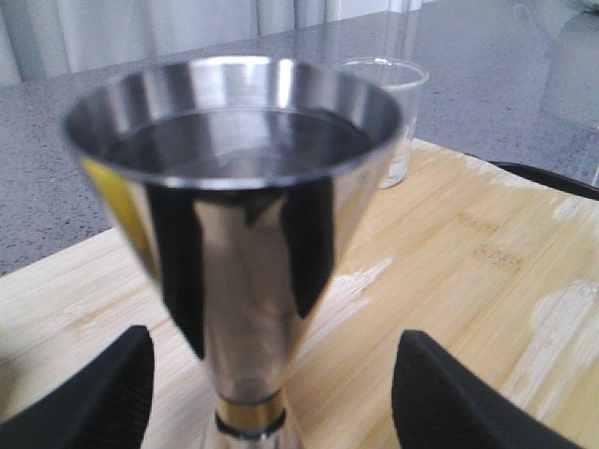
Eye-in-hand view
end effector line-up move for the jigger (millimeters; positive means right and up): [-7, 51]
